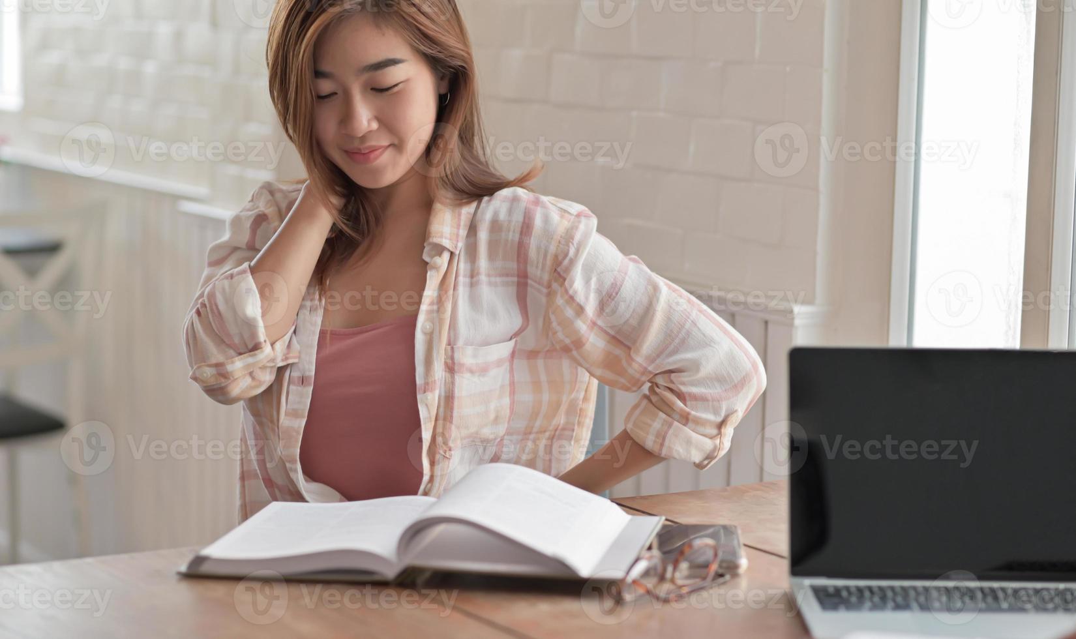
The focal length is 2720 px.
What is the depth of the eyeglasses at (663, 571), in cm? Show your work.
Endpoints: (611, 594), (721, 550)
Actual span ≈ 11.6 cm
Span in the image = √((721 − 611)² + (594 − 550)²) = 118 px
Depth = focal length × actual span ÷ span in the image = 2720 × 11.6 ÷ 118 = 267.4 cm
